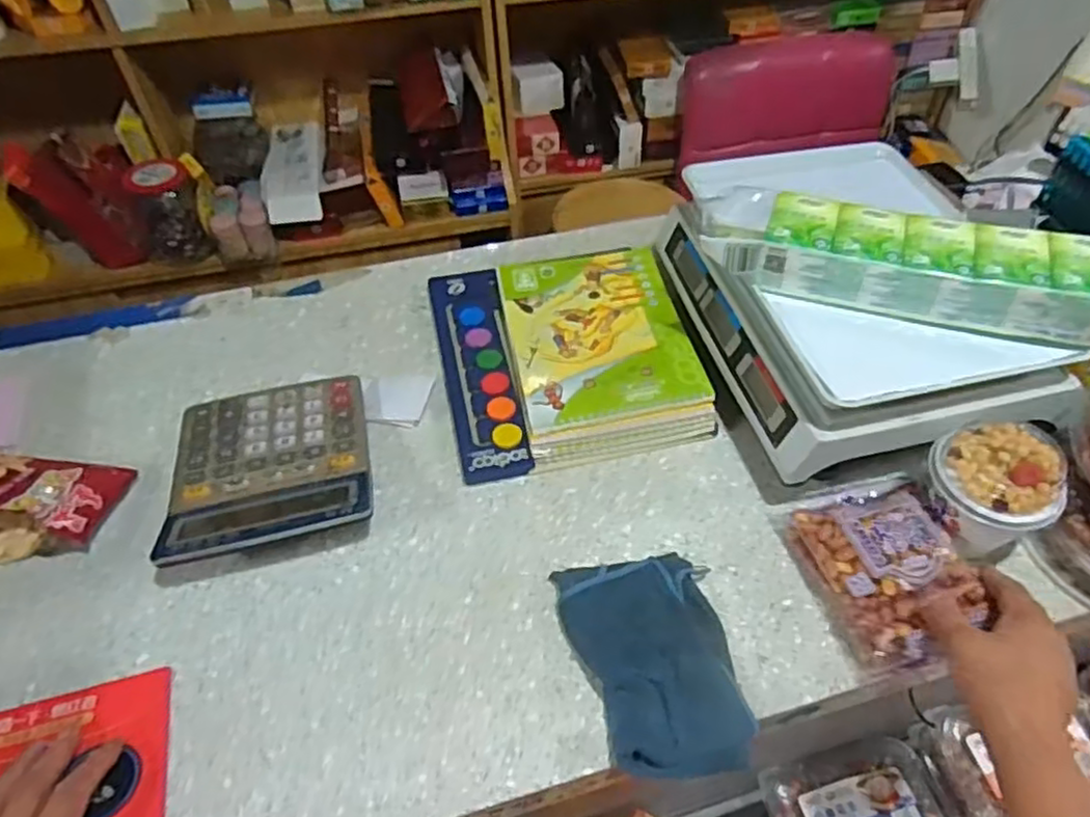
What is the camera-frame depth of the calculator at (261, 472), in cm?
60.5
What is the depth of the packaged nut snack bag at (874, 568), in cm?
54.3
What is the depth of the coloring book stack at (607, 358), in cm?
69.8
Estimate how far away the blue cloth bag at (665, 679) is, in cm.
50.8
